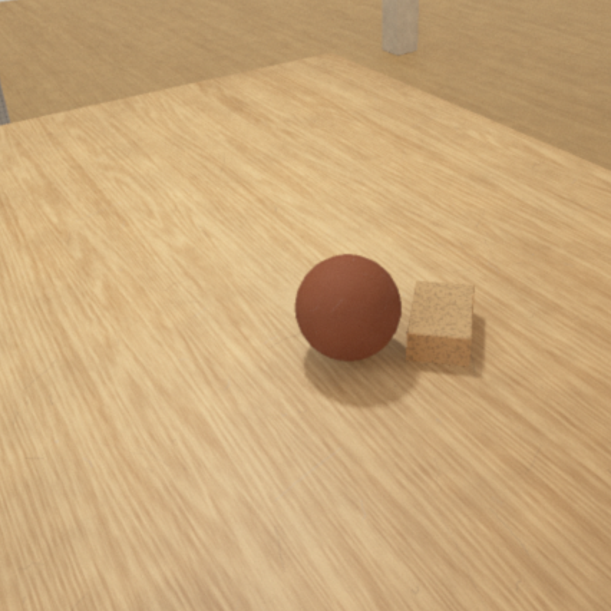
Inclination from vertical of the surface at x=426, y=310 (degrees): 90°
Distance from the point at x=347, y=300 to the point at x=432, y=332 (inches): 2.5 inches
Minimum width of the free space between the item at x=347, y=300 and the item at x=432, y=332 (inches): 0.2 inches
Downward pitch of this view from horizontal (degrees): 34°
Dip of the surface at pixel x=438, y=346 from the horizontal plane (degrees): 90°
